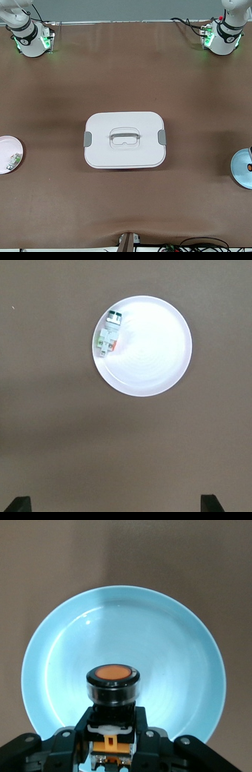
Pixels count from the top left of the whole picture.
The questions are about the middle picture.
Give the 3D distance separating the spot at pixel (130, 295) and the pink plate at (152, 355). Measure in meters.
Roughly 0.118 m
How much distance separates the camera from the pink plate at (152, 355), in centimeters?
Roughly 54.9 cm
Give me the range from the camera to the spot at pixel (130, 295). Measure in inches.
Roughly 21.0 in
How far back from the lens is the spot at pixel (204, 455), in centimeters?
Roughly 58.4 cm
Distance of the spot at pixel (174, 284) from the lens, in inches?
Roughly 20.8 in
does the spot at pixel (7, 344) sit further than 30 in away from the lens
No
